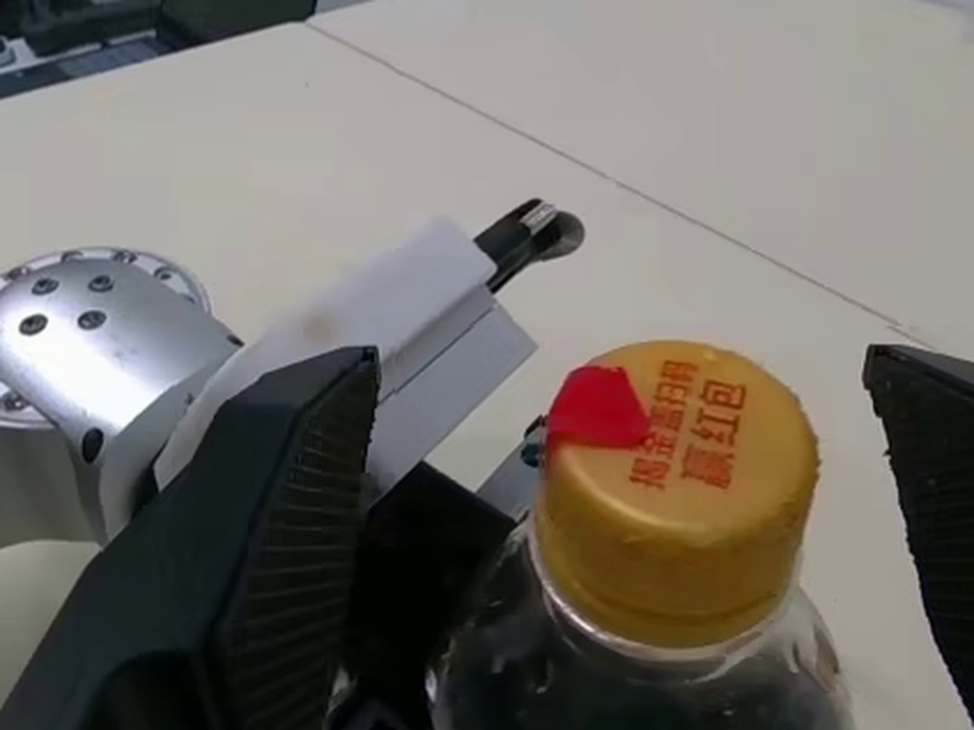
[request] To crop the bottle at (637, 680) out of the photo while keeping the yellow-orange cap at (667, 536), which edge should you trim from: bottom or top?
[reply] bottom
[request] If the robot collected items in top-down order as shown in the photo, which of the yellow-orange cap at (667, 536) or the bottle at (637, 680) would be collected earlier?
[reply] the yellow-orange cap
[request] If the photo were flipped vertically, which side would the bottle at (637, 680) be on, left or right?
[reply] right
